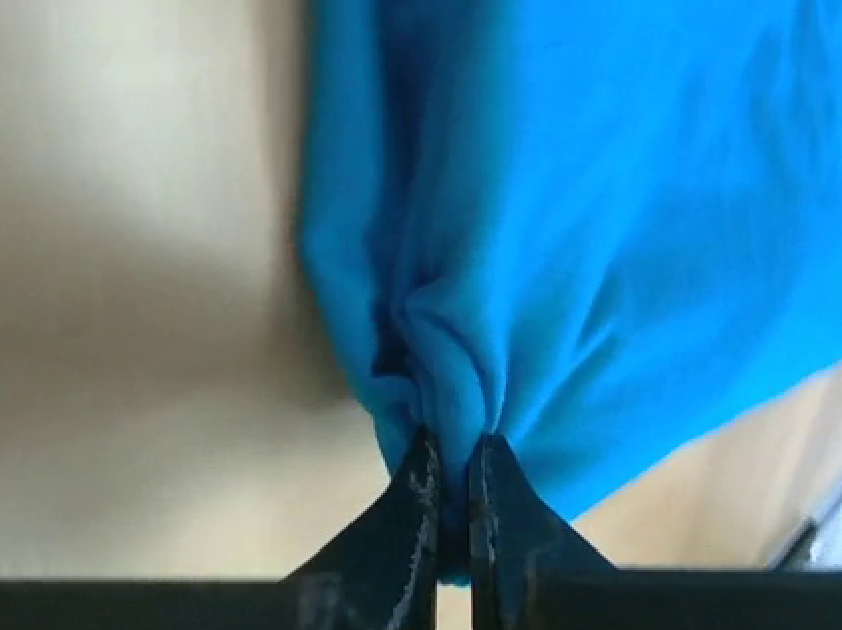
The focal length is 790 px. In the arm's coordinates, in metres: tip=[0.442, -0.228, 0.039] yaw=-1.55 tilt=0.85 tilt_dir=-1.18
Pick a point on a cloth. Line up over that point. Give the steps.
Cloth: at (619, 176)
Where the gripper would land: (380, 388)
Offset right in the image ≈ 0.062 m
Offset up in the image ≈ 0.031 m
Image right, in the arm's axes = (cos(yaw), sin(yaw)) = (cos(-1.55), sin(-1.55)) = (0.021, -1.000)
Image up, in the arm's axes = (-sin(yaw), cos(yaw)) = (1.000, 0.021)
Move = offset right × image right + offset up × image up = 0.062 × (0.021, -1.000) + 0.031 × (1.000, 0.021) = (0.032, -0.061) m
New position = tip + move = (0.442, -0.228) + (0.032, -0.061) = (0.474, -0.289) m
Length of the move = √(0.032² + (-0.061)²) = 0.069 m
Already lined up (within 0.02 m)? 0.069 ≥ 0.02, so no
